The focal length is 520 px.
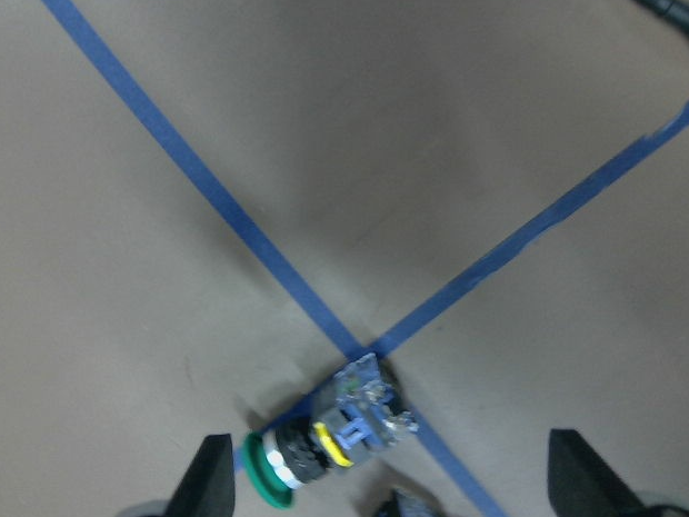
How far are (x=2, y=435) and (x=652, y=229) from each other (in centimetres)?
33.8

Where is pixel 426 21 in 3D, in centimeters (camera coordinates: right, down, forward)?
(3.7, -10.6, 23.1)

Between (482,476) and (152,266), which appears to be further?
(482,476)

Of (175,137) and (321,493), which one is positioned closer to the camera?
(175,137)

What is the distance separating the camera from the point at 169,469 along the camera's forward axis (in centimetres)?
26.5

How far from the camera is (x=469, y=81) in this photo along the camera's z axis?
23.7 centimetres

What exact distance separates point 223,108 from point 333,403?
0.142 meters

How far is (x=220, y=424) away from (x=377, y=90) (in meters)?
0.181

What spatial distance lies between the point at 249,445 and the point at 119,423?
0.071m

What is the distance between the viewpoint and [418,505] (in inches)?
10.49

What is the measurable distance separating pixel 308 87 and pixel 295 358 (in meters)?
0.130

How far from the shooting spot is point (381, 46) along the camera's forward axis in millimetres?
232

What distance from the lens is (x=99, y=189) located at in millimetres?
238

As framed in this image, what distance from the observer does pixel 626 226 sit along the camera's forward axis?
25.1 centimetres

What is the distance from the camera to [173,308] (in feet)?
0.819

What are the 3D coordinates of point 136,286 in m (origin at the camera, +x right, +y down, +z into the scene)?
(-0.100, 0.013, 0.247)

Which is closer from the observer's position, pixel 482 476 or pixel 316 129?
pixel 316 129

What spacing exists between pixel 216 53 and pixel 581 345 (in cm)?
22.5

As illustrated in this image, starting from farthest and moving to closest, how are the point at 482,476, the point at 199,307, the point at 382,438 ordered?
1. the point at 482,476
2. the point at 199,307
3. the point at 382,438

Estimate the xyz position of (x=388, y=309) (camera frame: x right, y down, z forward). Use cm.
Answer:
(2.2, 2.5, 25.4)

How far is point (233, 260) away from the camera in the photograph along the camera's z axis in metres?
0.247

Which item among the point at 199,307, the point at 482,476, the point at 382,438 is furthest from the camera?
the point at 482,476

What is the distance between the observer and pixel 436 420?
0.872 feet
